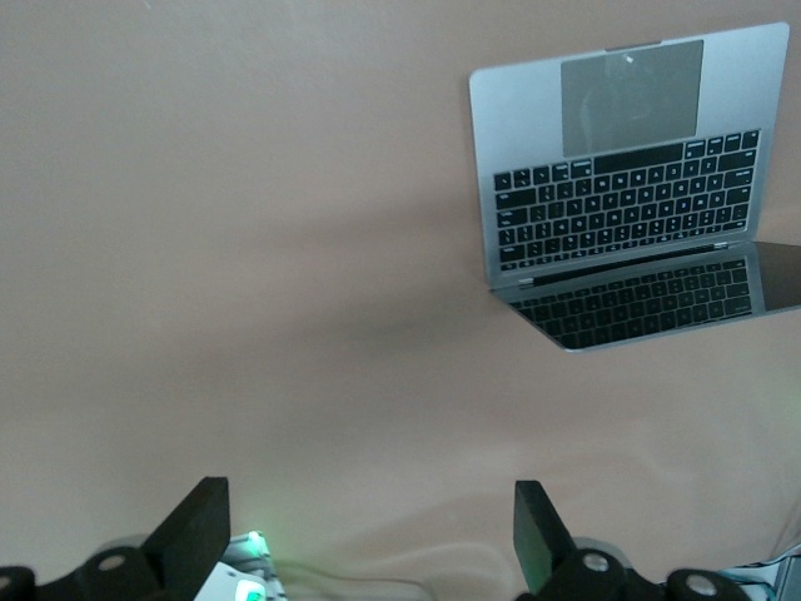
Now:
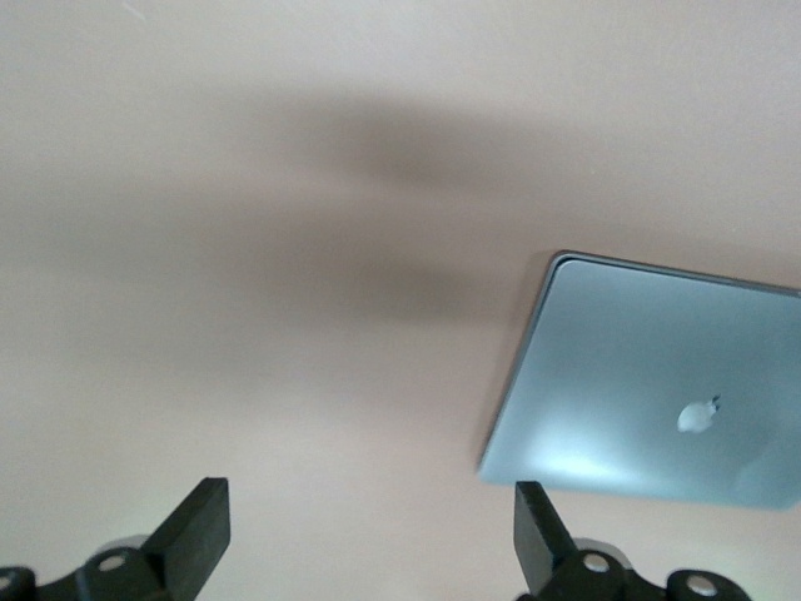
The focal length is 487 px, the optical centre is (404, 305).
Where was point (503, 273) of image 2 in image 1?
[436, 105]
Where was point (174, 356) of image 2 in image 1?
[232, 252]
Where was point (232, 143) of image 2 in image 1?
[224, 71]
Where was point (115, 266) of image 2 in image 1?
[175, 191]
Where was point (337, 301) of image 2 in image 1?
[329, 167]
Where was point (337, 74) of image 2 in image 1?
[275, 0]
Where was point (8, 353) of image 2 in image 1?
[121, 288]
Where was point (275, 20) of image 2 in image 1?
out of view
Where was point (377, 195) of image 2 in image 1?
[329, 76]
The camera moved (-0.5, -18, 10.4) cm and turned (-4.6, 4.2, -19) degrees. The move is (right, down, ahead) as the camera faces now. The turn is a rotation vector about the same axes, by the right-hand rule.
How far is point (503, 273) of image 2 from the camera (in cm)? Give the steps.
Match in image 1: (436, 105)
Lens distortion: small
Corrected for the turn = (436, 105) rotated by (4.6, -4.2, 19) degrees = (473, 76)
Parallax in y = 76 − 273 = -197 px
Pixels from centre = 76 − 305 = -229 px
Depth = (focal length × move down − pixels from centre × move ahead) / parallax = (487 × (-18) − (-229) × 10.4) / (-197) = (-8766 − (-2381.6)) / (-197) = -6384.4 / (-197) = 32.4 cm
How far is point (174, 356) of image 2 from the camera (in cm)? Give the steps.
Match in image 1: (232, 252)
Lens distortion: small
Corrected for the turn = (232, 252) rotated by (4.6, -4.2, 19) degrees = (223, 149)
Parallax in y = 149 − 356 = -207 px
Pixels from centre = 149 − 305 = -156 px
Depth = (focal length × move down − pixels from centre × move ahead) / parallax = (487 × (-18) − (-156) × 10.4) / (-207) = (-8766 − (-1622.4)) / (-207) = -7143.6 / (-207) = 34.5 cm
